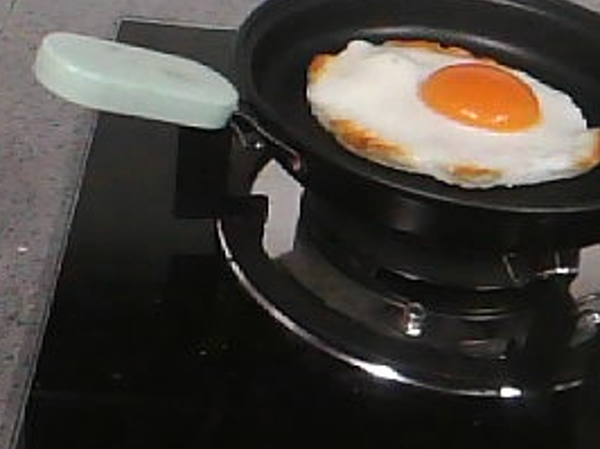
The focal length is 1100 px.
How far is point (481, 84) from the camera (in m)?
0.41
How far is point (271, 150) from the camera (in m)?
0.36
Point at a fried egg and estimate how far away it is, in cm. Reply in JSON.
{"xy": [450, 113], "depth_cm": 39.5}
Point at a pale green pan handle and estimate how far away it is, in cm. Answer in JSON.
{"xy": [109, 77], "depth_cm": 31.5}
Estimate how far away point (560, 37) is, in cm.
45.7
